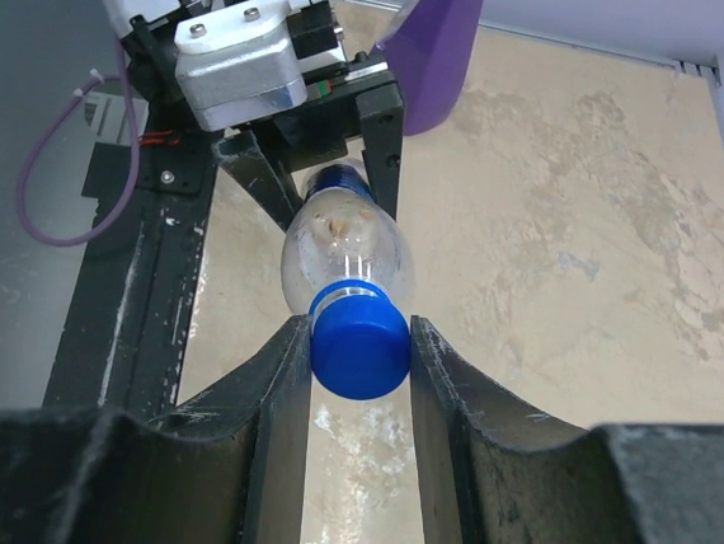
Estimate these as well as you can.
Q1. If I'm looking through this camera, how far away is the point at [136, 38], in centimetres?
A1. 42.2 cm

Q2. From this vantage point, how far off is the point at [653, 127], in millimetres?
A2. 710 mm

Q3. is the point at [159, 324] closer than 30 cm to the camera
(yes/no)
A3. no

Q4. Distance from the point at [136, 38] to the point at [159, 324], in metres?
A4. 0.259 m

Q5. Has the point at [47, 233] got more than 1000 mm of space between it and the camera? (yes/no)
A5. no

